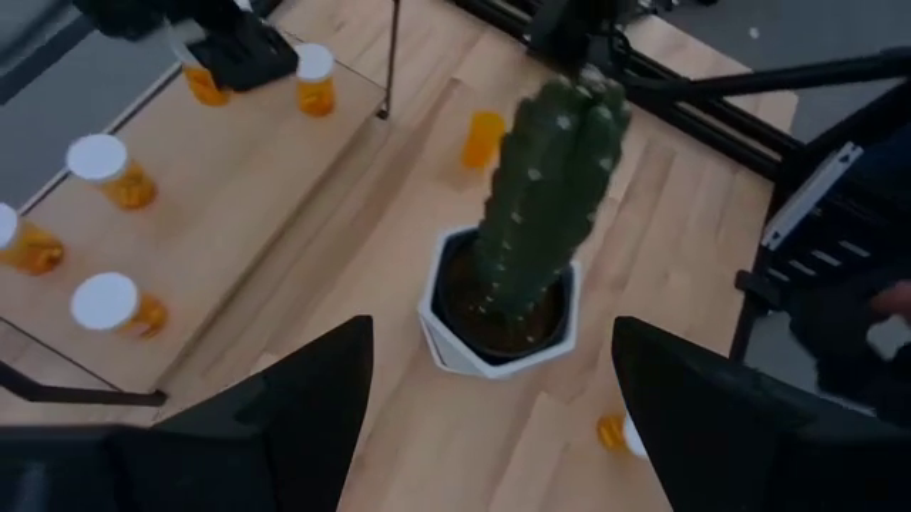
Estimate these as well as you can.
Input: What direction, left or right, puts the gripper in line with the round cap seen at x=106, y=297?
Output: Left
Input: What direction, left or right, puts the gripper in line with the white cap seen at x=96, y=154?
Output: Left
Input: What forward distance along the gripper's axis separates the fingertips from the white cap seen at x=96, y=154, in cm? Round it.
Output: 30 cm
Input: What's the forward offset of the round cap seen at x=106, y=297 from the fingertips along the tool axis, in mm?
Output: 223 mm
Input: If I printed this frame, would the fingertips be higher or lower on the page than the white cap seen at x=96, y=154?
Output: Lower
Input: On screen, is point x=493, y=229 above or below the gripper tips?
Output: Above
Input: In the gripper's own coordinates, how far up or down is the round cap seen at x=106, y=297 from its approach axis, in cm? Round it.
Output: Down by 9 cm
